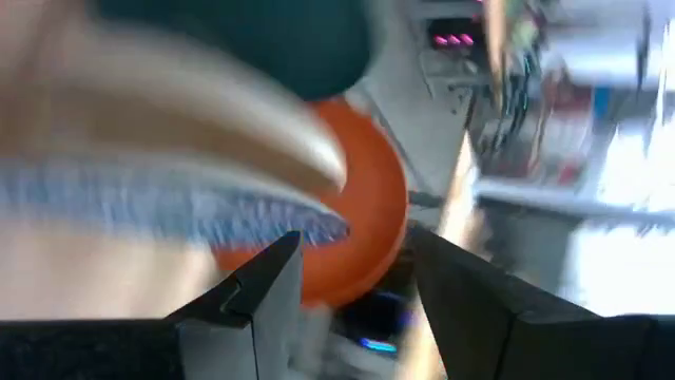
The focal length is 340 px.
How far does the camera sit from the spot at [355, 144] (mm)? 317 mm.
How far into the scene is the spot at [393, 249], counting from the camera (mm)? The depth is 298 mm.
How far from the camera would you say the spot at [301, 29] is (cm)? Approximately 23.6 cm.
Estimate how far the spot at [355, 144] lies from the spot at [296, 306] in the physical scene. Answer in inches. About 9.2 in apart.
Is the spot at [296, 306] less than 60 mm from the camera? No
